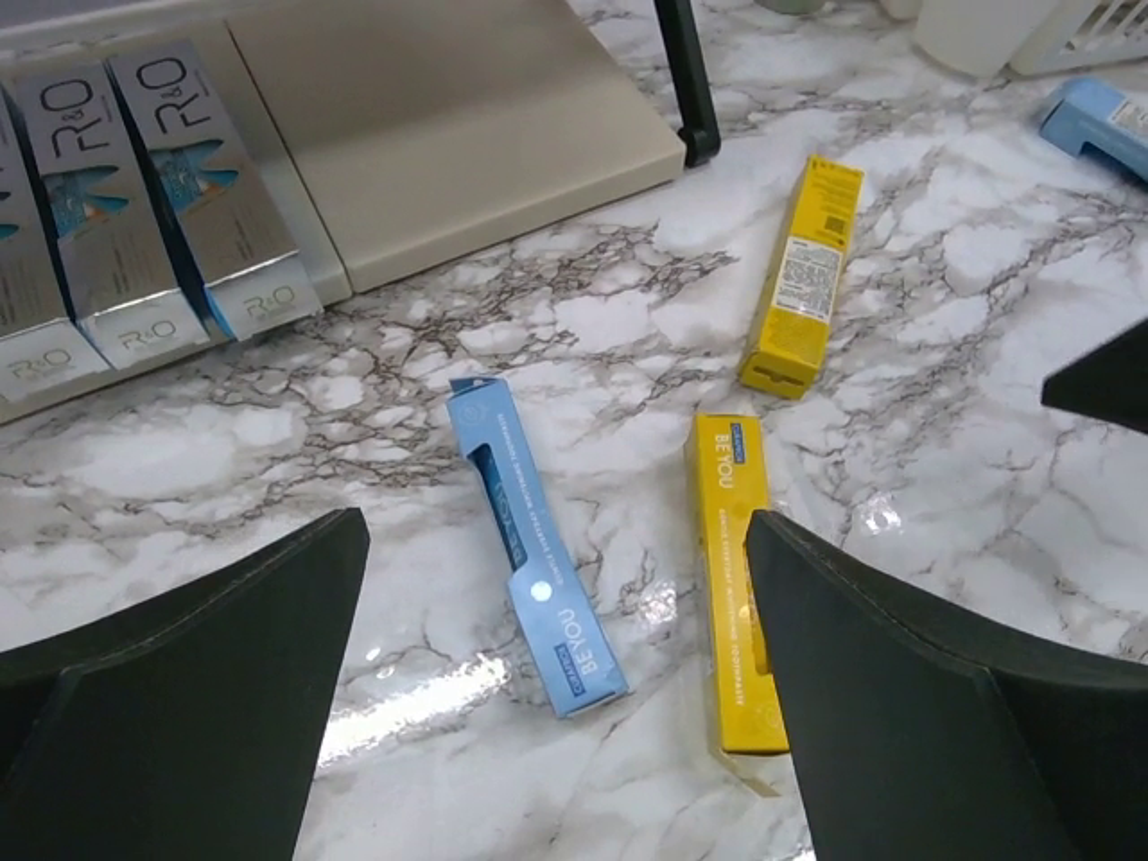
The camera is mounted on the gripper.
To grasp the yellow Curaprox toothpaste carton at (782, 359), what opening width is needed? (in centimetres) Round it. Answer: Around 4 cm across.
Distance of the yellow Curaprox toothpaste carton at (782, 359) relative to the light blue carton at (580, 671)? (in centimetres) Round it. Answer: It comes to 20 cm.
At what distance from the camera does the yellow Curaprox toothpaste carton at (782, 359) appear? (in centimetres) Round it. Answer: It's about 38 cm away.
